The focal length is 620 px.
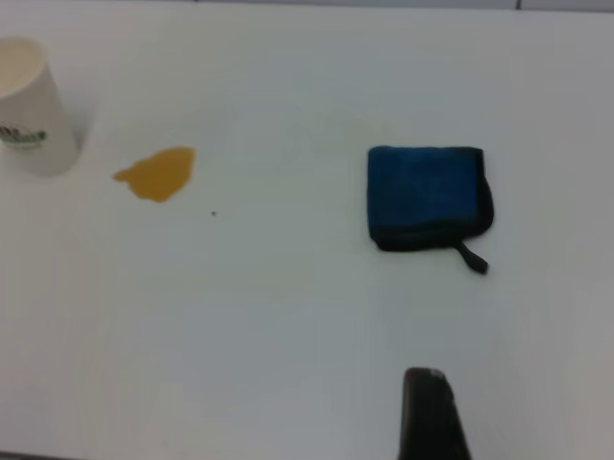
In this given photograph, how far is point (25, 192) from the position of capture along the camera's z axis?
0.641m

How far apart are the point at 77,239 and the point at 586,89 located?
21.48 inches

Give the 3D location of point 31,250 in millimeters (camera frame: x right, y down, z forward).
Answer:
(-262, 20, 599)

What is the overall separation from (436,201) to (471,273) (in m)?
0.074

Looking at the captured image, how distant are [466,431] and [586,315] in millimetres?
147

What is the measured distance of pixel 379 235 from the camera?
1.866ft

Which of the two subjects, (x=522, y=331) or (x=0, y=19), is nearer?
(x=522, y=331)

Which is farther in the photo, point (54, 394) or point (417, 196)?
point (417, 196)

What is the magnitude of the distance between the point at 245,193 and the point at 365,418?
0.253 meters

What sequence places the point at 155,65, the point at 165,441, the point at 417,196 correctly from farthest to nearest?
the point at 155,65
the point at 417,196
the point at 165,441

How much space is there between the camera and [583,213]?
1.906 feet

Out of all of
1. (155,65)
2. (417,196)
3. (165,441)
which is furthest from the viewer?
(155,65)

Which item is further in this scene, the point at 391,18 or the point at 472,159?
the point at 391,18

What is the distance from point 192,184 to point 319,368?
236 millimetres

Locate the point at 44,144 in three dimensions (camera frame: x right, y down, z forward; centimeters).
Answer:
(-25.7, -8.3, 61.9)

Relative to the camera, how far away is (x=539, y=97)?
668 millimetres

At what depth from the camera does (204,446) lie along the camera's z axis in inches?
19.00

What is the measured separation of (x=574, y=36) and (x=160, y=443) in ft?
2.023

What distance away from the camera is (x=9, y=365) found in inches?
20.95

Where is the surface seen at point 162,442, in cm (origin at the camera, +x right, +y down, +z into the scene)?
(-11.3, 16.6, 48.7)

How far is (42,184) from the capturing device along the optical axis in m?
0.644

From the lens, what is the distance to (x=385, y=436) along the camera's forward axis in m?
0.476

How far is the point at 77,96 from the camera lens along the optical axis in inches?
28.19
